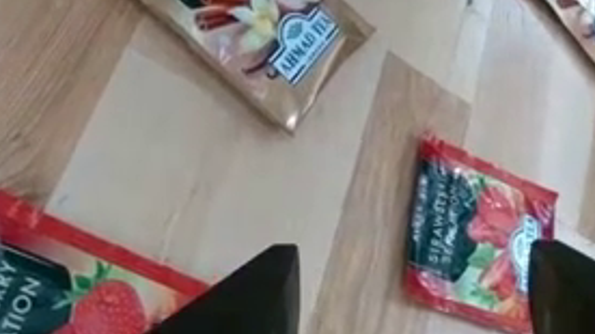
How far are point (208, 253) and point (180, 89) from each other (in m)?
0.052

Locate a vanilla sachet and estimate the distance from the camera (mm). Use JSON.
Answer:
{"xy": [246, 1], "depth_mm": 236}

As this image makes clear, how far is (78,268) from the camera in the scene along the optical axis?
19.1 cm

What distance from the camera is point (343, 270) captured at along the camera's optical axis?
0.236m

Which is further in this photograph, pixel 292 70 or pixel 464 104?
pixel 464 104

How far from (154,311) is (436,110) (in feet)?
0.457

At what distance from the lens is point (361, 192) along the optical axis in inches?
9.77

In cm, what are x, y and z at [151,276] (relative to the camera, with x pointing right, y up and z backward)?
(-4.0, -3.1, -20.0)

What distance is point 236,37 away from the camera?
231 mm

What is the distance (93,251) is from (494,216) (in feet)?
0.512

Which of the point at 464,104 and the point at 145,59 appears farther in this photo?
the point at 464,104

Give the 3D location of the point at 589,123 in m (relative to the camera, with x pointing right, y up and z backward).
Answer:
(0.143, 0.021, -0.330)

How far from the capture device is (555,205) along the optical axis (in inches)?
11.66

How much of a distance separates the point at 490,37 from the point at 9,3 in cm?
19.7

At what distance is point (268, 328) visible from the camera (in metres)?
0.085

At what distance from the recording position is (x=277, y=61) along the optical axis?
23.6 cm

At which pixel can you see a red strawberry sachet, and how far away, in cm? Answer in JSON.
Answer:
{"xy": [31, 326], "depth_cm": 18.1}

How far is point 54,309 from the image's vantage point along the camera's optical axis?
185 millimetres
